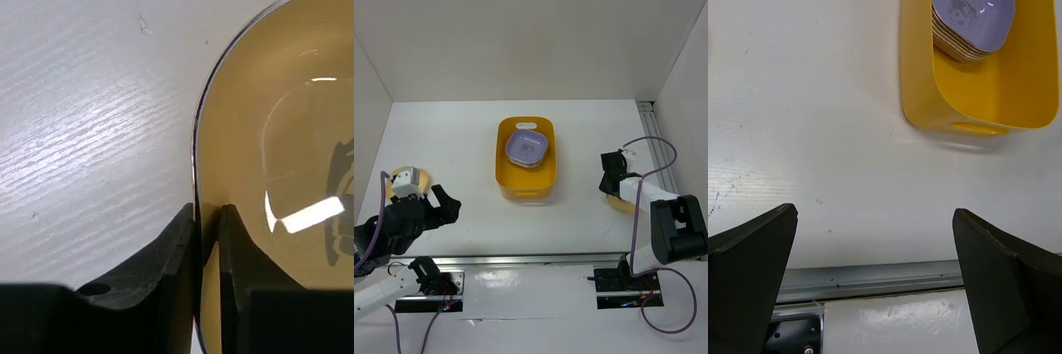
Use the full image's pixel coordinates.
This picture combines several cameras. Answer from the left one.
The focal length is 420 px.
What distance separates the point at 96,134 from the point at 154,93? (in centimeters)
2.8 cm
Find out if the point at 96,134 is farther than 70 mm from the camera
yep
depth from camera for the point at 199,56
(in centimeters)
15.1 cm
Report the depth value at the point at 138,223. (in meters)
0.170 m
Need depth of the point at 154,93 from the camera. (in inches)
6.2 in
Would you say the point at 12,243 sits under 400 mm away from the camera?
yep
